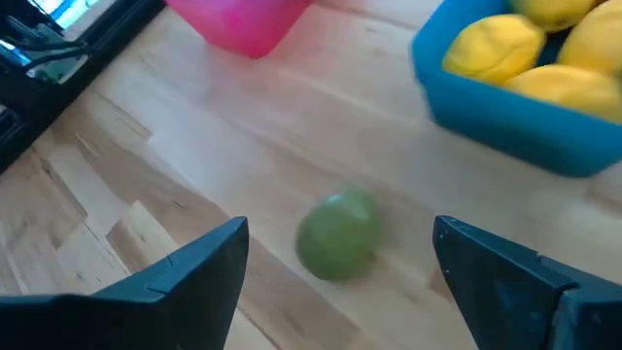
(1) Give the distance from the end effector fingertips to the green lime-like fruit. No need to be exact.
Solution: 7 centimeters.
(2) Horizontally speaking, is the pink bin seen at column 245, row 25 right of the tool tip?
Solution: No.
(3) What planar nudge makes the fingers point straight at the blue basket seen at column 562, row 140? No need to be exact.
Solution: Right 11 centimeters and up 2 centimeters.
